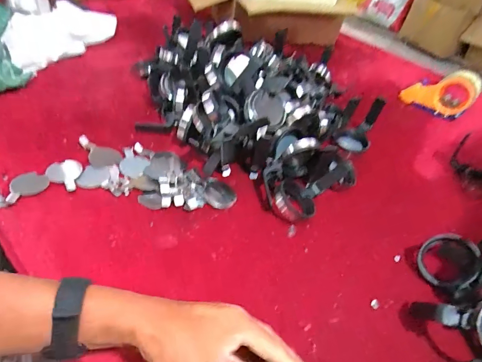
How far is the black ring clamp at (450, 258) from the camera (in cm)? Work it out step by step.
Opposite edges: (415, 262), (481, 262)
Actual size ≈ 9.6 cm
Size in the image = 481 − 415 = 66 px
Focal length ≈ 340 px
Depth = focal length × actual size / size in the image = 340 × 9.6 / 66 = 49.5 cm
